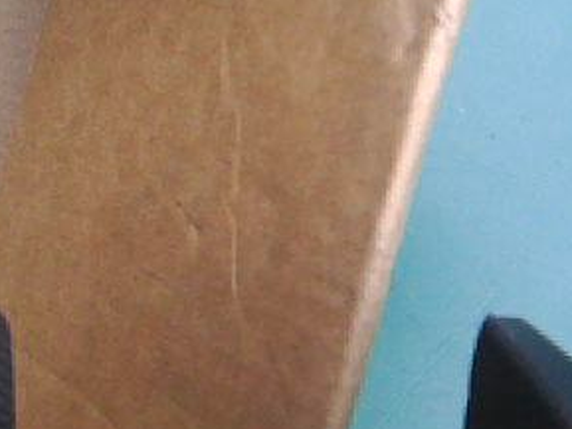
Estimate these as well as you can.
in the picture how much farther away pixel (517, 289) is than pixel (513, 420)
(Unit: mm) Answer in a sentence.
Pixel (517, 289) is more remote from the camera than pixel (513, 420) by 127 millimetres.

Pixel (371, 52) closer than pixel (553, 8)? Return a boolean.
True

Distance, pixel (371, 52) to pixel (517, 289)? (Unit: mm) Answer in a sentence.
The distance separating pixel (371, 52) and pixel (517, 289) is roughly 126 millimetres.

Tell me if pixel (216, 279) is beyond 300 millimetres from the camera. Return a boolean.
False

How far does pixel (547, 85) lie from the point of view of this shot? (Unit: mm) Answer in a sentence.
From the lens, pixel (547, 85) is about 230 millimetres away.

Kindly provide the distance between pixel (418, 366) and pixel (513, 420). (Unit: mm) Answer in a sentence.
The distance separating pixel (418, 366) and pixel (513, 420) is roughly 130 millimetres.

